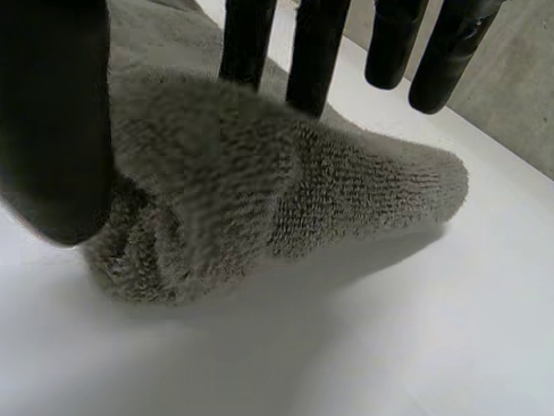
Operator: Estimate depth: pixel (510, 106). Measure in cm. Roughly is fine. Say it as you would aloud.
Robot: Sixty-two centimetres
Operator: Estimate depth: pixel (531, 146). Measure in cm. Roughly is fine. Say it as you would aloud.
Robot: Sixty-one centimetres
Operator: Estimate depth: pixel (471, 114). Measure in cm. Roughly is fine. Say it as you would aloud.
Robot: Sixty-six centimetres
